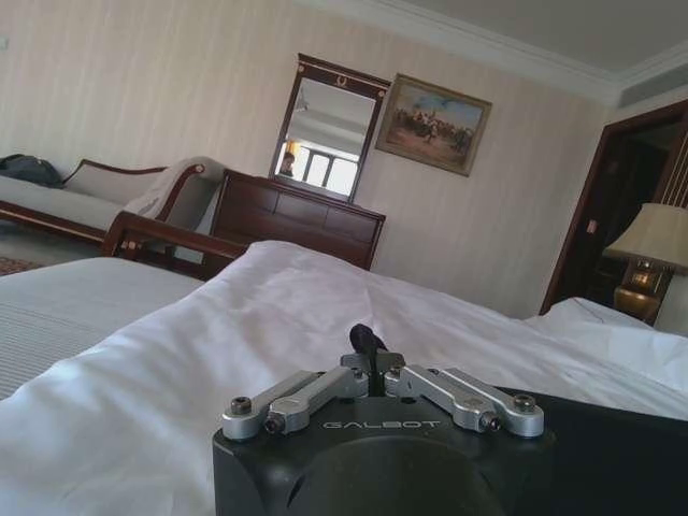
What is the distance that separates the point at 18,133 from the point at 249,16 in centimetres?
200.6

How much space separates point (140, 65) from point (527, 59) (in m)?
3.046

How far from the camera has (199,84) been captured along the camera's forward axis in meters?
3.285

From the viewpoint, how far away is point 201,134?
332.9cm

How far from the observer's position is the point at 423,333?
76.9 cm

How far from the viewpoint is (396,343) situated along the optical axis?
24.73 inches

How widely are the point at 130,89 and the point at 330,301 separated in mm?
3302

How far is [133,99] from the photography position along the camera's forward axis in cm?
327.1

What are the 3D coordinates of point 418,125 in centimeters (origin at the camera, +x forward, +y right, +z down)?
(338.8, 57.4, -110.9)

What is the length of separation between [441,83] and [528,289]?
1853mm

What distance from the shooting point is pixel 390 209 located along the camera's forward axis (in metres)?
3.469

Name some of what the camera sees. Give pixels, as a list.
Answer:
- shirt [613, 450]

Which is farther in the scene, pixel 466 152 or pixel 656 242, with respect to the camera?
pixel 466 152

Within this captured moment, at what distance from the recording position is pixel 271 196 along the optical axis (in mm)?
2939

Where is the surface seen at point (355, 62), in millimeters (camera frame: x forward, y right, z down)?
(3324, 65, -1581)

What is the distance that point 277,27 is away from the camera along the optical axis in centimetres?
326.3

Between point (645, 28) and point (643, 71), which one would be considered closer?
point (645, 28)

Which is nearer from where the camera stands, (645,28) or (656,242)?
(656,242)
